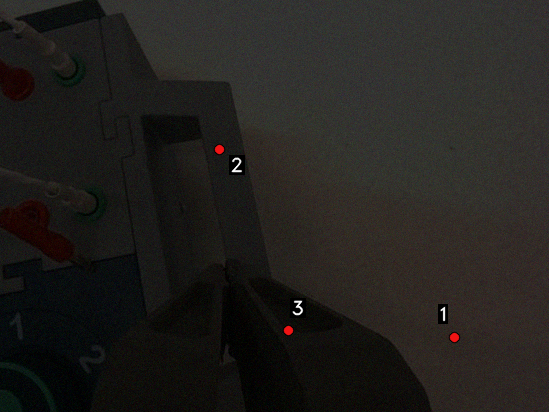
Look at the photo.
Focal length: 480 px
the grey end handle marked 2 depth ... 0.178m
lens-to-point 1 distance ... 0.253m
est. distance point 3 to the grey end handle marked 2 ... 0.099m
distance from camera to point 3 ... 0.092m
